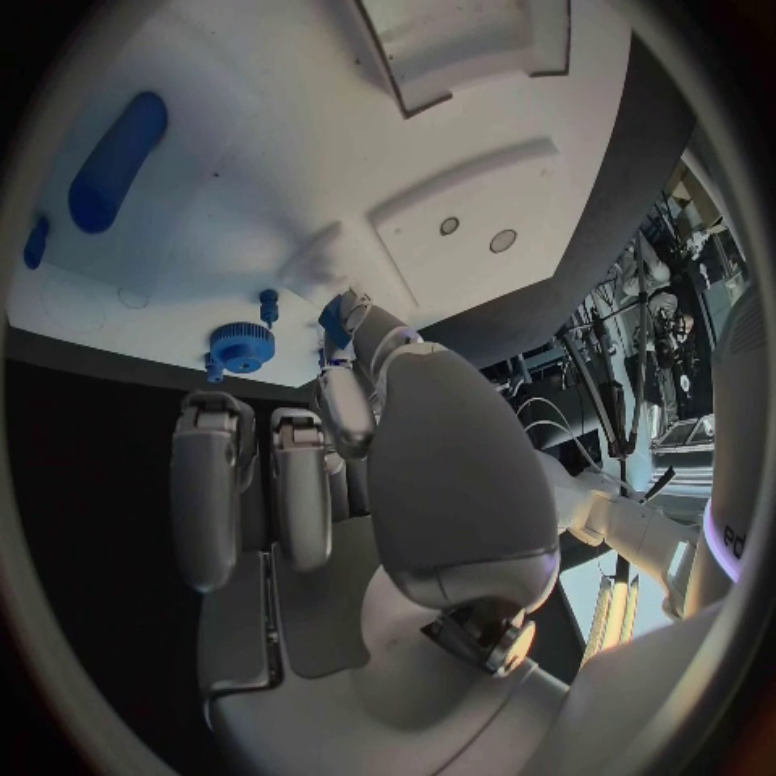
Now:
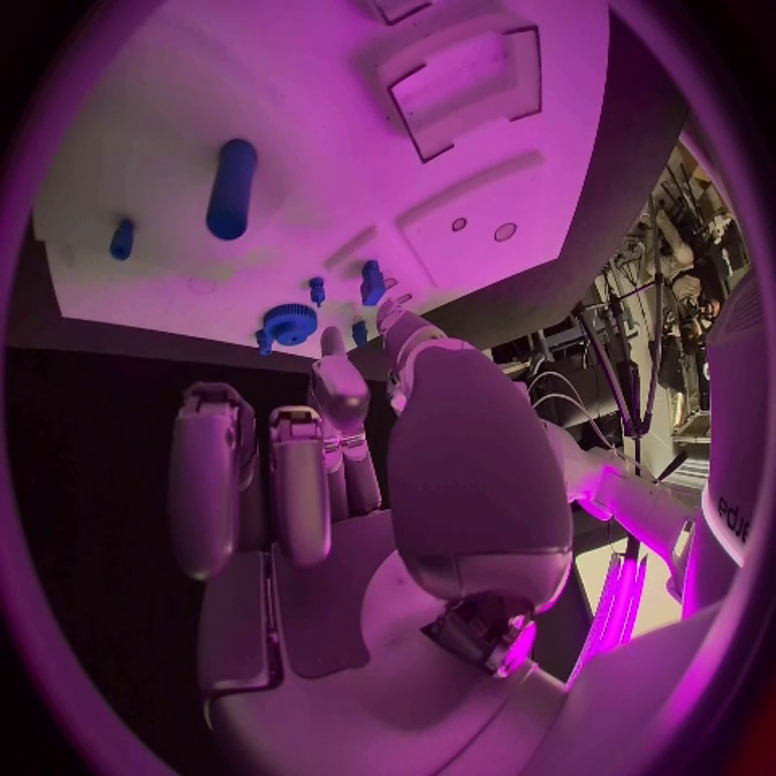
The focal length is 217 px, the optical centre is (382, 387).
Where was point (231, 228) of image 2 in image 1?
[99, 215]
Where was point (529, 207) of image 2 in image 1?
[533, 211]
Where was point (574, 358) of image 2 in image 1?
[553, 379]
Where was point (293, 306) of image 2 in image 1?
[244, 325]
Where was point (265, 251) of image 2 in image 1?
[201, 254]
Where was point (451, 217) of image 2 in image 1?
[440, 215]
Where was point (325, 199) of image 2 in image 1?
[272, 181]
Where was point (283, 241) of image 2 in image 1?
[222, 241]
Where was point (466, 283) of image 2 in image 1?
[452, 303]
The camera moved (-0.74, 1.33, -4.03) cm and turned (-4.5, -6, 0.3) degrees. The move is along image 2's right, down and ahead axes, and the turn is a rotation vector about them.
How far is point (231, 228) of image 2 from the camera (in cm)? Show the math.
Same point in image 1: (99, 215)
Lens distortion: too large to triangulate
Estimated depth ≈ 6.0 cm
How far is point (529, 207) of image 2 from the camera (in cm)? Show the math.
Same point in image 1: (533, 211)
Lens distortion: too large to triangulate
Estimated depth ≈ 12.8 cm
